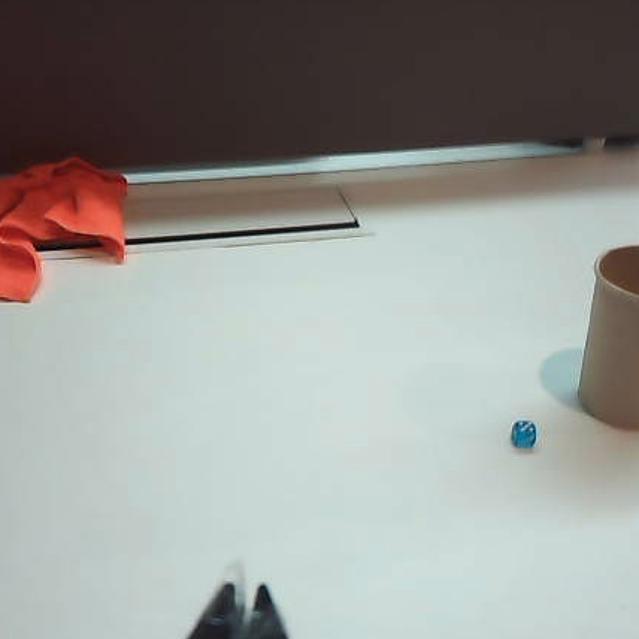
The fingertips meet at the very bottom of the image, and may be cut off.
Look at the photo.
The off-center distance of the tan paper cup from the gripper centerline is 18.9 cm to the right.
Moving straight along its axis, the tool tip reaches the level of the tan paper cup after 27.0 cm.
